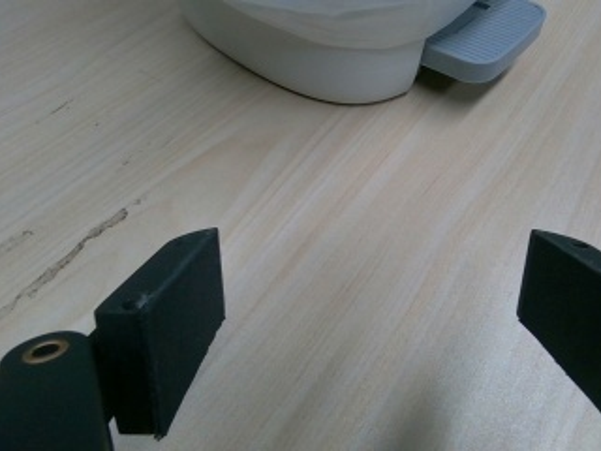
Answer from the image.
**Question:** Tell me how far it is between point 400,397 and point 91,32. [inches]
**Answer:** 10.6 inches

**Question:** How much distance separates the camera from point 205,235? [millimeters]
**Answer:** 91 millimeters

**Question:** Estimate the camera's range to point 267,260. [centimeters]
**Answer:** 16.1 centimeters

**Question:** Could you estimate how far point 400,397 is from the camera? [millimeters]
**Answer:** 129 millimeters

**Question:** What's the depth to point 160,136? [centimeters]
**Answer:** 20.3 centimeters

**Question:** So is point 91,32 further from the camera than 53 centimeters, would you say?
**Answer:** no

